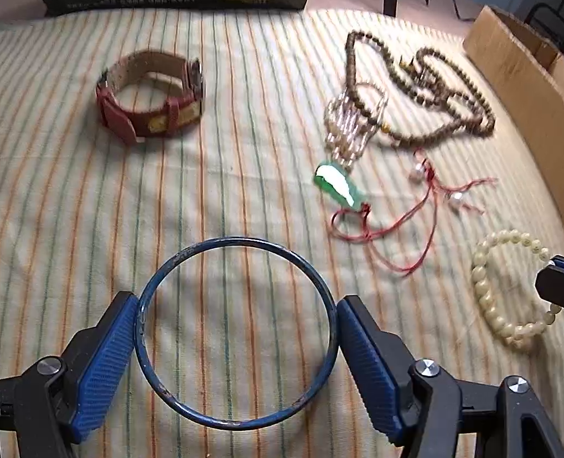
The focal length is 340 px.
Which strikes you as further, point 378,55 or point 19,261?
point 378,55

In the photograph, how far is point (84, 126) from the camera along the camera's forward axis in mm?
147

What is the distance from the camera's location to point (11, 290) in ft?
0.339

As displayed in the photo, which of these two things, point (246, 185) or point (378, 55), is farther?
point (378, 55)

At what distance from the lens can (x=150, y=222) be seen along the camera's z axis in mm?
133

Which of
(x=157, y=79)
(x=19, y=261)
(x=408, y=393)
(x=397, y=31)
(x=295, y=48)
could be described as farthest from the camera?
(x=397, y=31)

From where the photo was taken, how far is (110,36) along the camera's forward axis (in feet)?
0.614

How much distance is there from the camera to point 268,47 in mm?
214

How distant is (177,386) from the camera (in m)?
0.108

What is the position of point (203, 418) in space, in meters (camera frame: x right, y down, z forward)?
(-0.023, 0.061, 0.096)

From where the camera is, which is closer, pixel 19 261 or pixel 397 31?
pixel 19 261

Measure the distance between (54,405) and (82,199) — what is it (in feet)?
0.319

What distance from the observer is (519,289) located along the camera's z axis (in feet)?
0.530

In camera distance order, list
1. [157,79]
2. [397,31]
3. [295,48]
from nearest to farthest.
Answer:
[157,79] → [295,48] → [397,31]

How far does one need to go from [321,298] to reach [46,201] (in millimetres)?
124

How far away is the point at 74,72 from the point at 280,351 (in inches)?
7.58

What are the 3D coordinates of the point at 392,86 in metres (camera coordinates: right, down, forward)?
(0.083, -0.102, 0.224)

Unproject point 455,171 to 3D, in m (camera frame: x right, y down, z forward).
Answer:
(0.109, -0.034, 0.192)

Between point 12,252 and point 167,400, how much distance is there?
0.293 feet

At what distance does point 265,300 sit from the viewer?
13.0cm

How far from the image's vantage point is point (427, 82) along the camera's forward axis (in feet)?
0.779

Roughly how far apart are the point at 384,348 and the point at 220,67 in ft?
0.592

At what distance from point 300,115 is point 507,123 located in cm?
20.4
